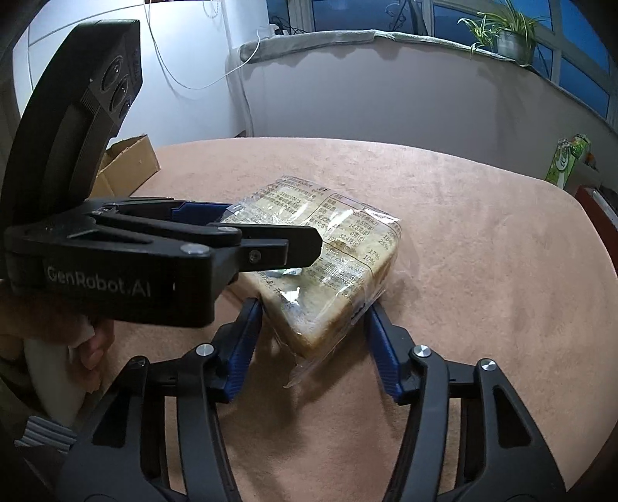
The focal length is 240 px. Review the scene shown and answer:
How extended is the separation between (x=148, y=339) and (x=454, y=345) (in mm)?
190

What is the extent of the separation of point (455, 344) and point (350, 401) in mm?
66

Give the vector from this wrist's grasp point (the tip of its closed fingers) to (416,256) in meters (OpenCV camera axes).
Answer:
(0.074, -0.028, 0.025)

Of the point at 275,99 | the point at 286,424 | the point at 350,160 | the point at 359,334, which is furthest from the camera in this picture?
the point at 275,99

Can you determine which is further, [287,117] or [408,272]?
[287,117]

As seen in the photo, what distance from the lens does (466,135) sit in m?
0.54

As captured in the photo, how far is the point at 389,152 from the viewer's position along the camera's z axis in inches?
10.39

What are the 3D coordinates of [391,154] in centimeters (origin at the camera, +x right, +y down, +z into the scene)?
(9.8, -10.8, 26.0)

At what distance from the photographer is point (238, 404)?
0.319 feet

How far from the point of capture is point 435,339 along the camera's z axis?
0.366ft

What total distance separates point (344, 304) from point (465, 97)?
2.329ft

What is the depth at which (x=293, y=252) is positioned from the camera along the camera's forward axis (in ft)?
0.33

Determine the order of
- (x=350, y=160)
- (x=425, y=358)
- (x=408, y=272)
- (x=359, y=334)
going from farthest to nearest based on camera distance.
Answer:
(x=350, y=160) → (x=408, y=272) → (x=359, y=334) → (x=425, y=358)

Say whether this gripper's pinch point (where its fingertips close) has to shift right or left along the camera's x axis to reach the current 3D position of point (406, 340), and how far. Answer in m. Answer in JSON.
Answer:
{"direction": "right", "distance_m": 0.037}

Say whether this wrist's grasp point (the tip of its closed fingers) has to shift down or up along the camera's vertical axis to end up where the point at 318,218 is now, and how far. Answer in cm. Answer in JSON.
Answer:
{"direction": "up", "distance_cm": 5.1}

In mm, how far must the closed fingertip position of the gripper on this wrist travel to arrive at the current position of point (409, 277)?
67

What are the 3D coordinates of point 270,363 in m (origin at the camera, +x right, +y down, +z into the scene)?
(-0.021, 0.063, 0.113)

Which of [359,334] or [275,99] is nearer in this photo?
[359,334]

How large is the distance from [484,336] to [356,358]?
81 millimetres

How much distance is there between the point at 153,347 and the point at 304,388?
0.10 m

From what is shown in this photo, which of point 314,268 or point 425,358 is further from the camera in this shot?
point 314,268

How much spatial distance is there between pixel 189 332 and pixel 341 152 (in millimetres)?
247

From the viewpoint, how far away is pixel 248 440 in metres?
0.08

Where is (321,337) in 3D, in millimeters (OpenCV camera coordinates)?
(5, 39, 94)

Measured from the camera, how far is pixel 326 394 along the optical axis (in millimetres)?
99

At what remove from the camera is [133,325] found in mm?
130

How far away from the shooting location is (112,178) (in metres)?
0.23
